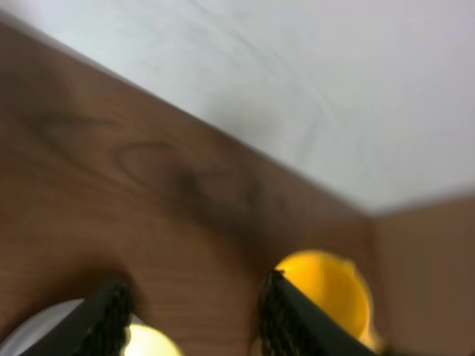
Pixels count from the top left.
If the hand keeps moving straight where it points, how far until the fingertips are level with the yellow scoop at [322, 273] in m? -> roughly 0.091 m
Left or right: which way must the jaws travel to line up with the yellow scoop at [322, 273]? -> right
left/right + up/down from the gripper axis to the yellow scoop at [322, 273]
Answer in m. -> 0.083 m right; 0.076 m down
